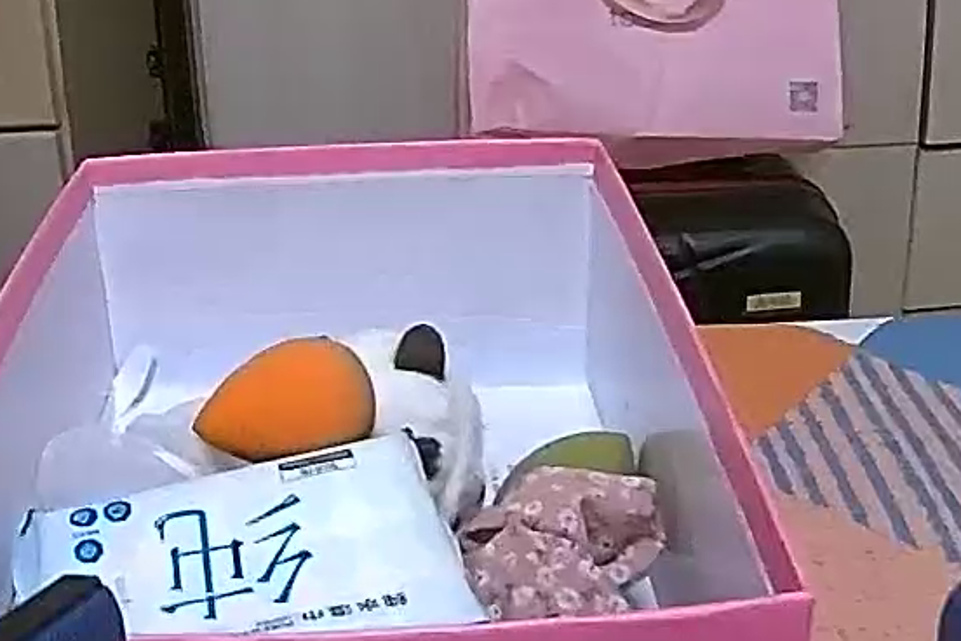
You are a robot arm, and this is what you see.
Would the orange ball be narrow enough for fingers opened to 0.015 m?
No.
Is the black suitcase at (749,237) sitting left or right of the white tissue pack in the photo?
right
Up or down in the image: which way must the black suitcase at (749,237) move to reach the orange ball?
down
